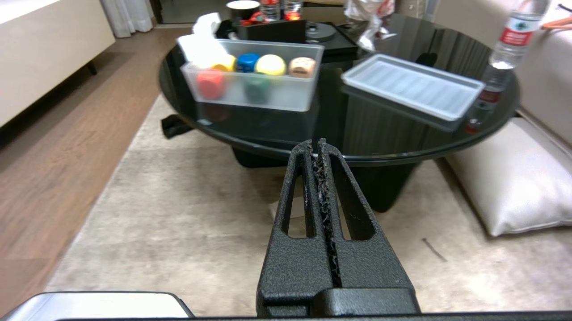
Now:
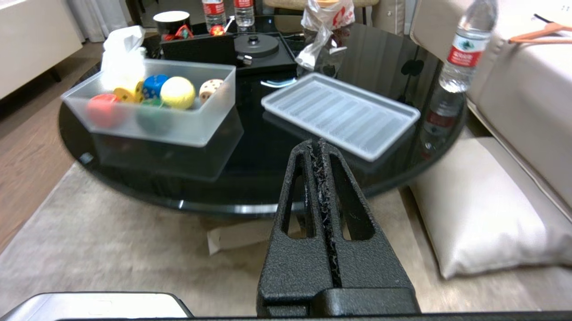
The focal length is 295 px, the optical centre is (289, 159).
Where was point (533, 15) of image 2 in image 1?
[557, 5]
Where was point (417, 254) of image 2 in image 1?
[463, 220]
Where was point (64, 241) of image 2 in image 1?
[137, 214]
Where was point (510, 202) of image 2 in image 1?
[547, 171]
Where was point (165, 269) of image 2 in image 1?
[237, 236]
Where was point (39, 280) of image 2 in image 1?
[123, 247]
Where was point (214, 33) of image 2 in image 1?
[290, 18]
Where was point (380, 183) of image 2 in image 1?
[464, 138]
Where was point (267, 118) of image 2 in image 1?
[345, 91]
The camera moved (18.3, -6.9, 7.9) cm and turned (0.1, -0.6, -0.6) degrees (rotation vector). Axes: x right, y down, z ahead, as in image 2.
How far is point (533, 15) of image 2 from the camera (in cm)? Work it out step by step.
In image 1: (557, 5)
Lens distortion: small
With the camera's turn undone = (557, 5) rotated by (-0.1, 0.6, 0.6) degrees = (564, 7)
Disparity in x = 564 - 533 = 31 px
Pixels from centre = 564 - 289 = 275 px
Depth = (focal length * move right - pixels from centre * move ahead) / disparity = (295 * 18.3 - 275 * 7.9) / 31 = (5398.5 - 2172.5) / 31 = 3226 / 31 = 104.1 cm
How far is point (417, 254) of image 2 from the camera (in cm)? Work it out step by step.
In image 1: (463, 220)
Lens distortion: small
With the camera's turn undone = (463, 220) rotated by (-0.1, 0.6, 0.6) degrees = (467, 223)
Disparity in x = 467 - 417 = 50 px
Pixels from centre = 467 - 289 = 178 px
Depth = (focal length * move right - pixels from centre * move ahead) / disparity = (295 * 18.3 - 178 * 7.9) / 50 = (5398.5 - 1406.2) / 50 = 3992.3 / 50 = 79.8 cm
